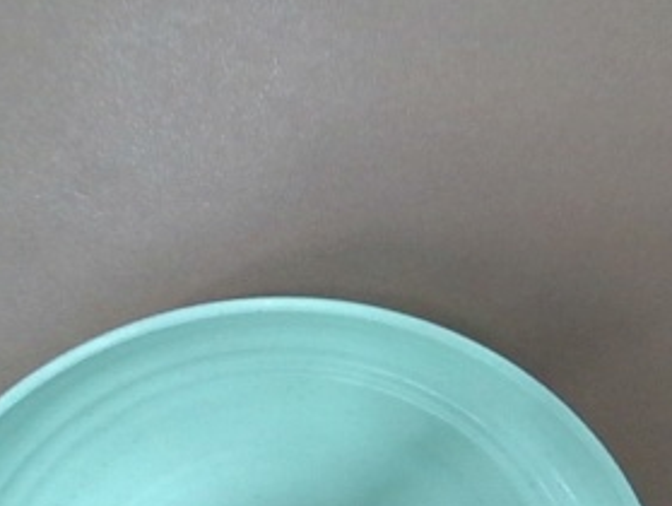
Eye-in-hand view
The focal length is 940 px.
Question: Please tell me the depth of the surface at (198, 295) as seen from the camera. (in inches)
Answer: 9.2 inches.

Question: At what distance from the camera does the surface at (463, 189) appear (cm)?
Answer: 23.8 centimetres.

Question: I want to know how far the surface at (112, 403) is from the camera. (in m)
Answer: 0.222 metres.

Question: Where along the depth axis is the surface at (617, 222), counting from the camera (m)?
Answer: 0.242 metres.

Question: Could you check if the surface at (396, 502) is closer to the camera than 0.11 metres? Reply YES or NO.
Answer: NO.

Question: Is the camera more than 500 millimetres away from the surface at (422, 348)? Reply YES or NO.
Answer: NO.

